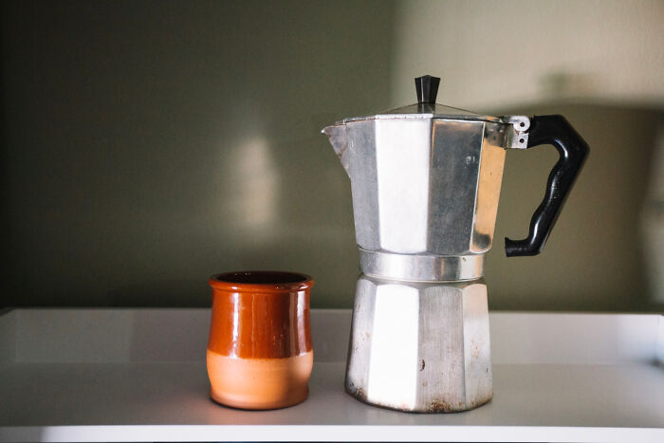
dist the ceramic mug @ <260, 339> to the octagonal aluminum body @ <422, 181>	15.4 centimeters
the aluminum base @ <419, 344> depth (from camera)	58.8 centimeters
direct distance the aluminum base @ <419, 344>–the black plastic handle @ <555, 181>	14.6 centimeters
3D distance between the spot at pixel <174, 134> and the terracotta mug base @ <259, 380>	25.1 centimeters
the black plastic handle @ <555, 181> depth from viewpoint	59.4 centimeters
